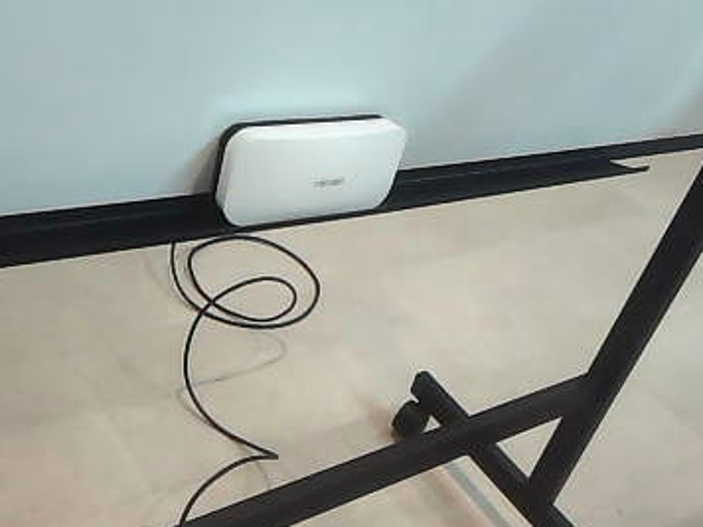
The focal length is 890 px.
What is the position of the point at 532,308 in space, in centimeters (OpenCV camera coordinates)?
(36.8, 9.3, 183.6)

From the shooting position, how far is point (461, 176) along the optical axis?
67.3 cm

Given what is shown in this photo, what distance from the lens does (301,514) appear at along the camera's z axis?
84.5 centimetres

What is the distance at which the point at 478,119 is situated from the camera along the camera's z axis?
25.98 inches

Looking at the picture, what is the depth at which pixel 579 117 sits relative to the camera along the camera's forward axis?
0.734m

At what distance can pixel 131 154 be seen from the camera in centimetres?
50.1

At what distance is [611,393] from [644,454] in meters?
0.484

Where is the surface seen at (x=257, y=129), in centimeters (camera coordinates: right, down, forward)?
(-5.5, -7.8, 52.3)

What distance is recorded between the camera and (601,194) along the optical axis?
2.382 meters

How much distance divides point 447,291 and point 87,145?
4.529ft

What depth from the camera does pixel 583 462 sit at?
1.471 meters

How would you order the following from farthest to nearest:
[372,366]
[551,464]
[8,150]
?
1. [372,366]
2. [551,464]
3. [8,150]

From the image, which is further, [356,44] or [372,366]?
[372,366]

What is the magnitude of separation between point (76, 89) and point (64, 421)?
92.0 cm

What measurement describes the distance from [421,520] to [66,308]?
674 mm

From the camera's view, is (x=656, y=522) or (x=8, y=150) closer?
(x=8, y=150)

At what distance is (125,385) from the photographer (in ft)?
4.472

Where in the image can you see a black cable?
[243,306]
